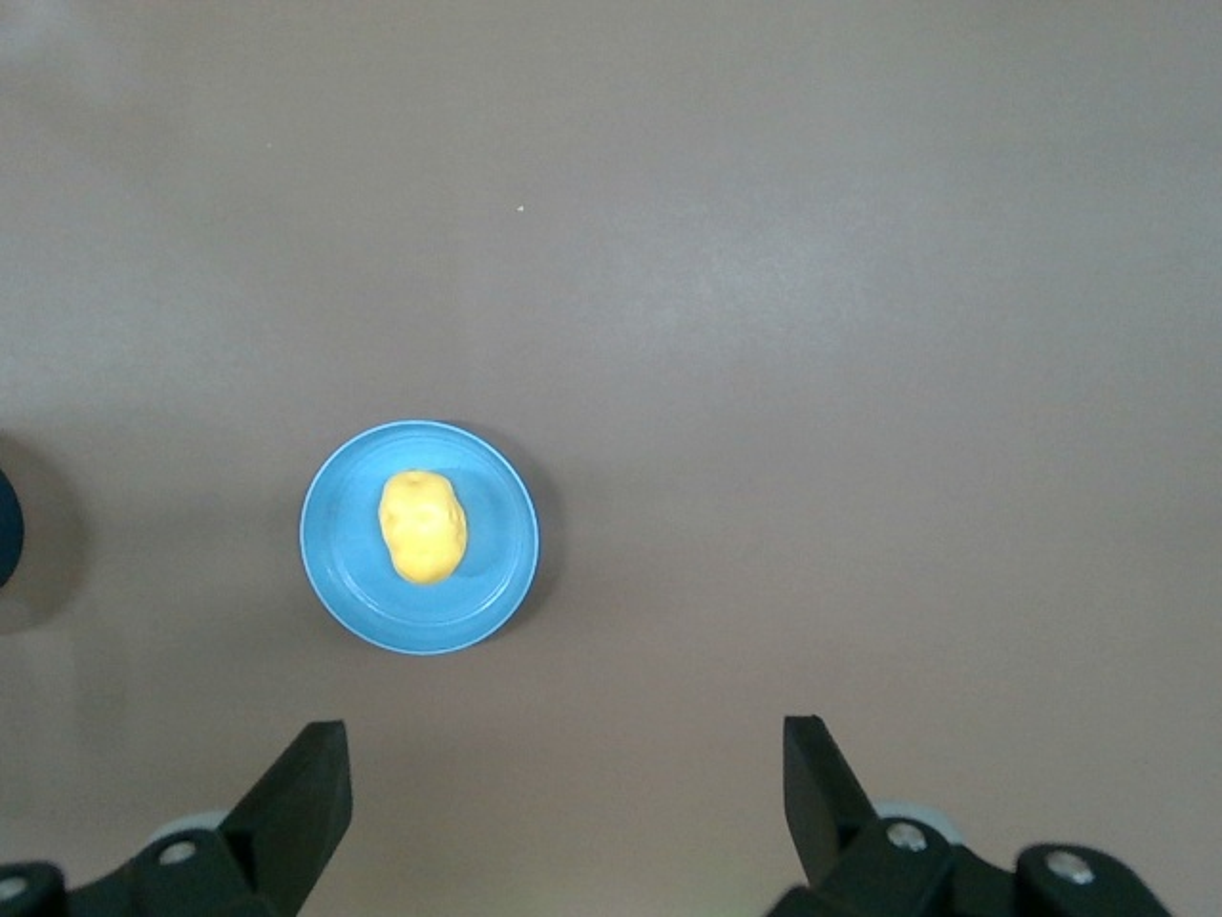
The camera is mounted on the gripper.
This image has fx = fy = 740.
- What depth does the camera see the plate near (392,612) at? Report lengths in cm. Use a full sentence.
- The camera is separated from the plate near (392,612) by 62.7 cm.
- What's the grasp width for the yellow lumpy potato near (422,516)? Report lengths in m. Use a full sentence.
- Edge to edge, the yellow lumpy potato near (422,516) spans 0.068 m.
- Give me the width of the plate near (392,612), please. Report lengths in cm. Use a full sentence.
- The breadth of the plate near (392,612) is about 19.5 cm.
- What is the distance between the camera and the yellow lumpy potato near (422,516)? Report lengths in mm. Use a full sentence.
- The estimated depth of the yellow lumpy potato near (422,516) from the camera is 581 mm.
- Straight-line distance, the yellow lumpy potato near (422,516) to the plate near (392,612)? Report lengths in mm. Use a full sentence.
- The distance of the yellow lumpy potato near (422,516) from the plate near (392,612) is about 104 mm.
